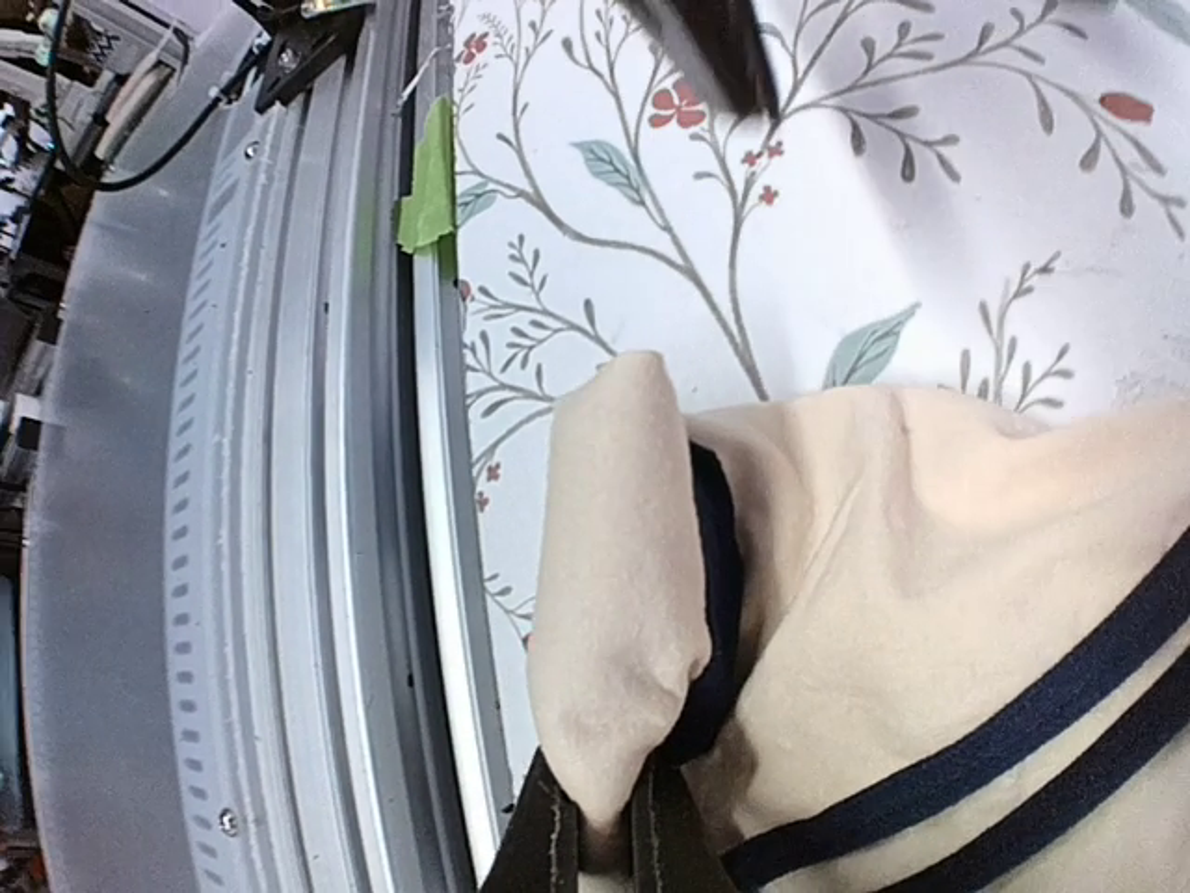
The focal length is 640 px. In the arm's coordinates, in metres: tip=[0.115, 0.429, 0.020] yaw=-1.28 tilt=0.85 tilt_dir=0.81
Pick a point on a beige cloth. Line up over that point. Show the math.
Beige cloth: at (936, 540)
Going straight down, the gripper lands at: (639, 752)
Gap right in the picture ≈ 0.053 m
Gap up in the picture ≈ 0.033 m
Picture right, in the arm's axes = (cos(yaw), sin(yaw)) = (cos(-1.28), sin(-1.28)) = (0.287, -0.958)
Picture up, in the arm's axes = (-sin(yaw), cos(yaw)) = (0.958, 0.287)
Move = gap right × picture right + gap up × picture up = 0.053 × (0.287, -0.958) + 0.033 × (0.958, 0.287) = (0.047, -0.041) m
Target = tip + move = (0.115, 0.429) + (0.047, -0.041) = (0.162, 0.388) m
Distance to move = √(0.047² + (-0.041)²) = 0.062 m
Lined up already (within 0.02 m)? 0.062 ≥ 0.02, so no
